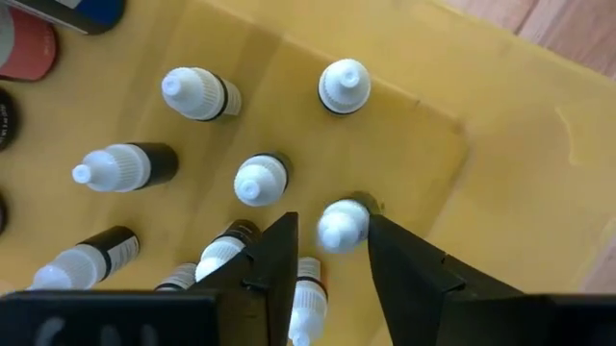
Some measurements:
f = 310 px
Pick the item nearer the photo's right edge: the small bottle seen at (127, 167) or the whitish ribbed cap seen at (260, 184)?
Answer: The whitish ribbed cap
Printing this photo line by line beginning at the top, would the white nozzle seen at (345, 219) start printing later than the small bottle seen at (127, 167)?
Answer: Yes
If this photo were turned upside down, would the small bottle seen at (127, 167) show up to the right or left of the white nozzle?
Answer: Right
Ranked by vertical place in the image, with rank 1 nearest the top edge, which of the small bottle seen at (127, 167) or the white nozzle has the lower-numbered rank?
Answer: The small bottle
